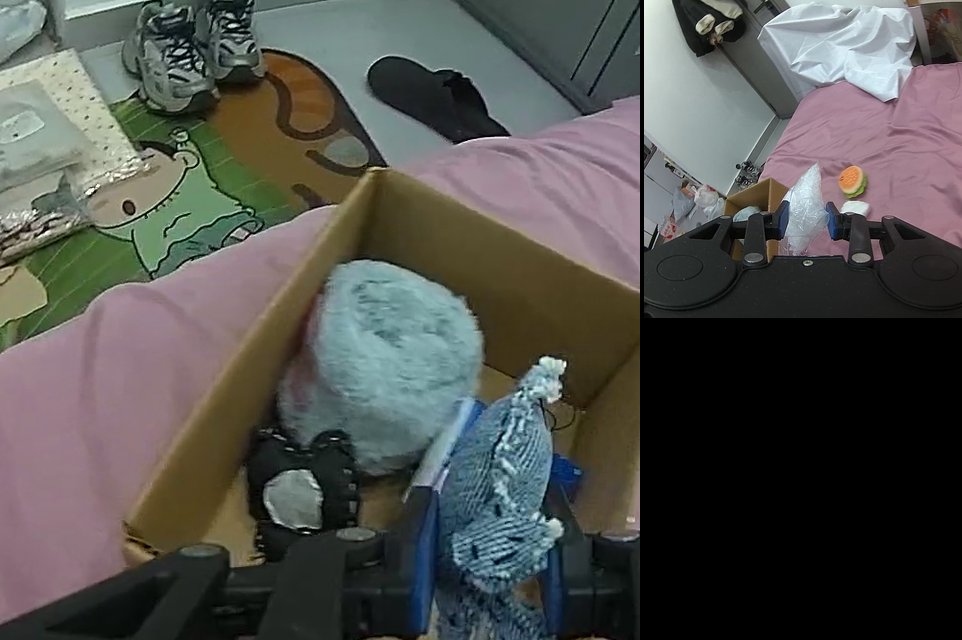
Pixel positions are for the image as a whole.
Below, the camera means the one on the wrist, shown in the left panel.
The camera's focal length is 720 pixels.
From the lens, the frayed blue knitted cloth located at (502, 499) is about 0.13 metres away.
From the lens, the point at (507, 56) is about 1.44 metres away.
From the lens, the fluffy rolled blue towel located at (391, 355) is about 0.28 metres away.
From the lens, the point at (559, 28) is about 1.34 metres away.
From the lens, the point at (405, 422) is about 0.28 metres away.
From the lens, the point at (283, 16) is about 1.37 metres away.
